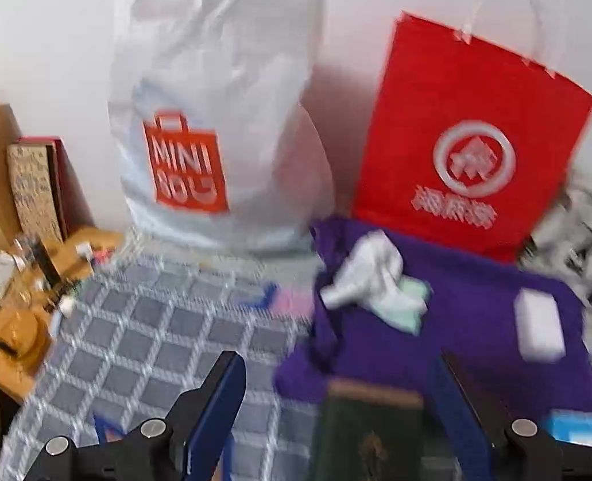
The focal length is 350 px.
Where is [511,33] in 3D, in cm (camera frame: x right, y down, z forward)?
(25.3, -26.5, 32.0)

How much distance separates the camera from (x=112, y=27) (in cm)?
40.6

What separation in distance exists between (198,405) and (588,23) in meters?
0.544

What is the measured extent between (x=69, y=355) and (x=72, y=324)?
3.5 centimetres

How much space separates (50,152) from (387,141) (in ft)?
1.989

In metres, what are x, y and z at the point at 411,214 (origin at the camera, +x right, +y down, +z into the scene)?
(0.133, -0.031, 0.395)

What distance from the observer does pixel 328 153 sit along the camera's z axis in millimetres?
489

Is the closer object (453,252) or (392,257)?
(392,257)

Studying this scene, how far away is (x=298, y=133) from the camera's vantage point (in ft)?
1.011

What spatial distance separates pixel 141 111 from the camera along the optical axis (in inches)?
11.19

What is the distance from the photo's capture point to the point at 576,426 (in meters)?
0.213

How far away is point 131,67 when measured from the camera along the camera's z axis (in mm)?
255

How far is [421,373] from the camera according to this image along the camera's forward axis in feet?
1.026

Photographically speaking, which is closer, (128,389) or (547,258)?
(128,389)

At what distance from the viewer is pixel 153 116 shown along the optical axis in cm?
28.0

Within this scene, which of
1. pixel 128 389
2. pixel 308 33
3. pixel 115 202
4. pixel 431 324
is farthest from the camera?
pixel 115 202

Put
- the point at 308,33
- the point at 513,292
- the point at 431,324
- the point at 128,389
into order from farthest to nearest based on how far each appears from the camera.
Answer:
the point at 513,292, the point at 431,324, the point at 128,389, the point at 308,33

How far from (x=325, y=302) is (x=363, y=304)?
0.179 ft

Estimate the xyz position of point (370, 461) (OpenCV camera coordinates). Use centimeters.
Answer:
(4.7, 14.9, 20.1)

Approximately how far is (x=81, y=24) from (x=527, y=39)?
636 millimetres

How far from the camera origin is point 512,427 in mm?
63

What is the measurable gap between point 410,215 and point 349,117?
6.22 inches

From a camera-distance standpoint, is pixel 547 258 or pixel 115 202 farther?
pixel 115 202
